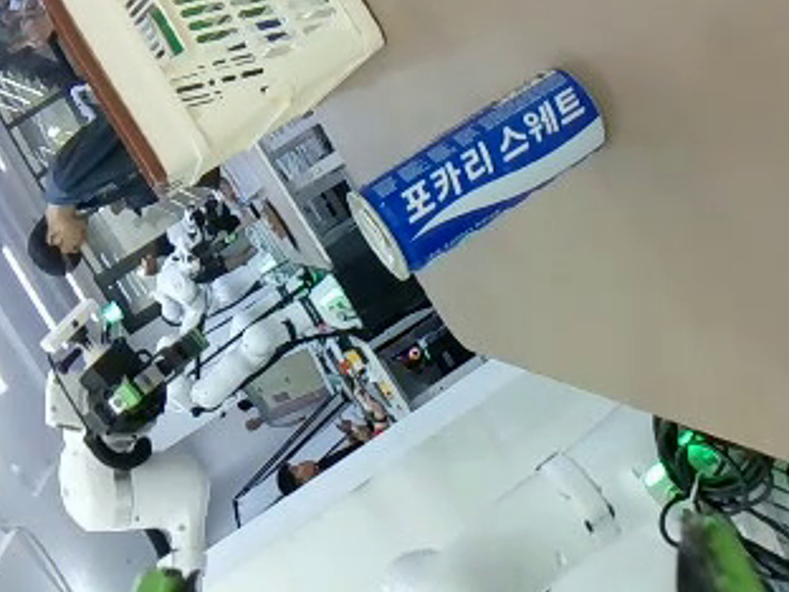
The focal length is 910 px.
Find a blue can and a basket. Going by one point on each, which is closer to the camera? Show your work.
Blue can: at (532, 135), depth ≈ 45.8 cm
Basket: at (206, 8), depth ≈ 63.5 cm
Comparison: 45.8 < 63.5
Closer: blue can
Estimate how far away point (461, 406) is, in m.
2.051
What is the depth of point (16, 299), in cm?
643.6
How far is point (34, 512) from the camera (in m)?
4.752
